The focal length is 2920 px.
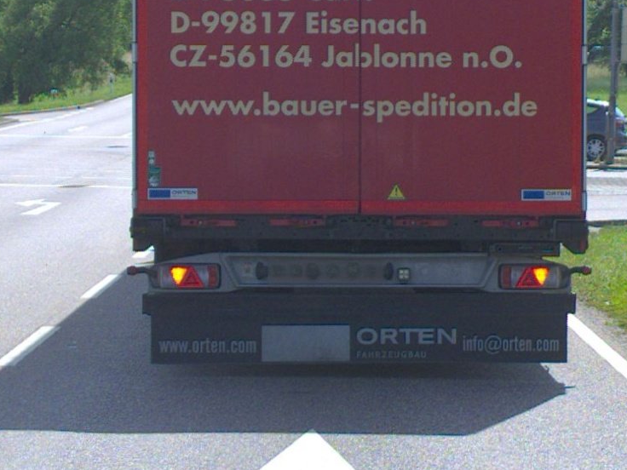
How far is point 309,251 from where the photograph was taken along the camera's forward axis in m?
18.2

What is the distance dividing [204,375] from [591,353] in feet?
9.67

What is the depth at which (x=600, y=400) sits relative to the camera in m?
15.6

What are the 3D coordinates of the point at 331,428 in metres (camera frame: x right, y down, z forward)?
(0.09, 0.92, 14.06)

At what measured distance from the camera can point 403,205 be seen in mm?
16083

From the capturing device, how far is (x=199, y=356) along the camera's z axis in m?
16.2

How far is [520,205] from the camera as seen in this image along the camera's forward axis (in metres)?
16.1

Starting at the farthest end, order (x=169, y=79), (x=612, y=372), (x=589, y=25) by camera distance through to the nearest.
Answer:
(x=589, y=25)
(x=612, y=372)
(x=169, y=79)

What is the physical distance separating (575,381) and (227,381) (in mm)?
1998

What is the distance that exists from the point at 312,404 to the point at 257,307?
1.09m

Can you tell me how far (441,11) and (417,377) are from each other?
2.10 metres

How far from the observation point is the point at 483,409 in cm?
1509

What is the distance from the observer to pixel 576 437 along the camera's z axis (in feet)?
45.7

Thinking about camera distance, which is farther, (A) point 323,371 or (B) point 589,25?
(B) point 589,25

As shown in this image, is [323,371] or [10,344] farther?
[10,344]

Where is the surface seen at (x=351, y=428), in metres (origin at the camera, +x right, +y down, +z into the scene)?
(0.18, 0.92, 14.06)

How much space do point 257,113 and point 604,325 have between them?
17.7 ft

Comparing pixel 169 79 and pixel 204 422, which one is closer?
pixel 204 422

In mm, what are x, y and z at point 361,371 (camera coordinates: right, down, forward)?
(276, 777, 16726)

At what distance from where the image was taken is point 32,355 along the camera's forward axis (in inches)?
696

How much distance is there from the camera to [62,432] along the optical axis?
45.3 feet

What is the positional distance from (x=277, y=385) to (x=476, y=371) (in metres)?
1.38

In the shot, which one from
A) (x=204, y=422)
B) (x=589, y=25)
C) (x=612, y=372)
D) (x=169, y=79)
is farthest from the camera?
(x=589, y=25)
